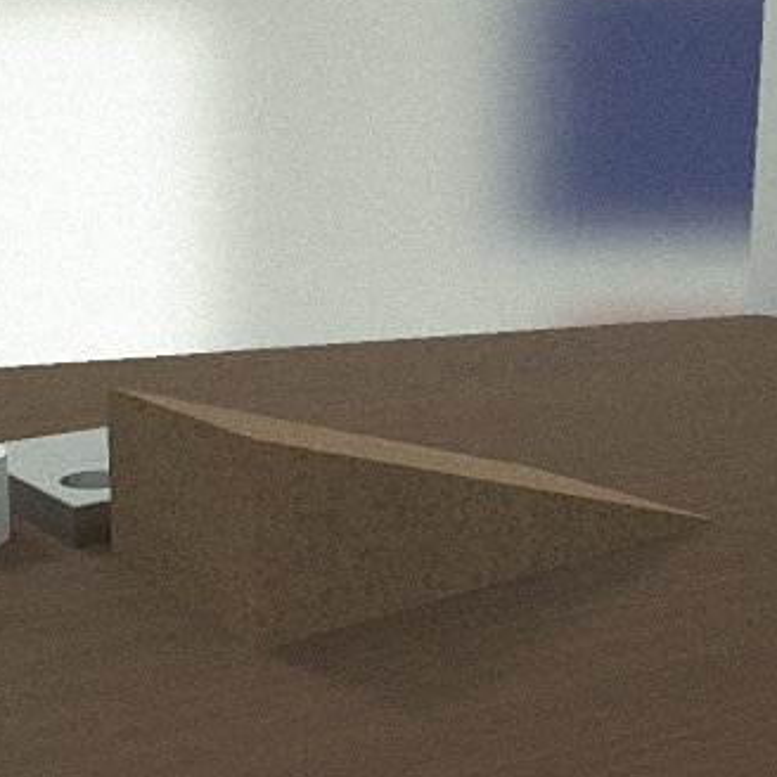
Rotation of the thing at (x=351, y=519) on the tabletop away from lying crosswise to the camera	38°
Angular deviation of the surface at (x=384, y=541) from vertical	0°
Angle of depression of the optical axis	10°
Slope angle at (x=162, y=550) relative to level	90°
